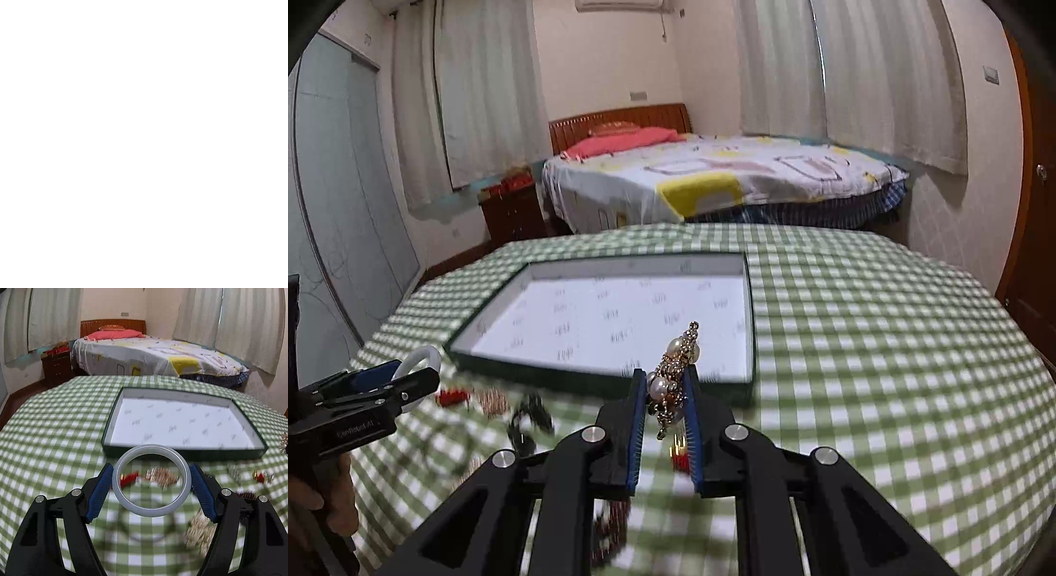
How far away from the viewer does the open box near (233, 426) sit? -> approx. 297 millimetres
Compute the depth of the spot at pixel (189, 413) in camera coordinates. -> approx. 326 millimetres
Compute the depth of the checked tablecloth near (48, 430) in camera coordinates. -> approx. 256 millimetres
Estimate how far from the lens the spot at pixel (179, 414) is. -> approx. 318 millimetres
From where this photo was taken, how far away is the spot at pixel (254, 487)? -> approx. 170 millimetres
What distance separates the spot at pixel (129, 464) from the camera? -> approx. 210 millimetres
